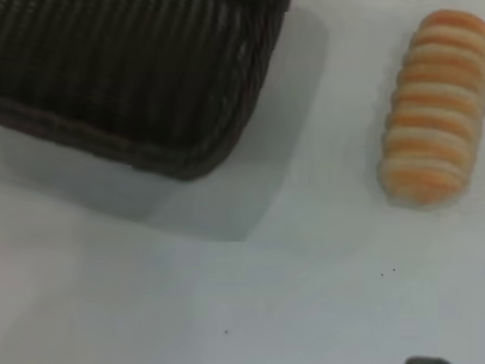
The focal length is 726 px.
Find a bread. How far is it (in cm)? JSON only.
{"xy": [436, 105], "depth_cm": 48.5}
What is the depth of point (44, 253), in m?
0.522
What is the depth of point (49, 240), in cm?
52.5
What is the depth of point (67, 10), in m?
0.574
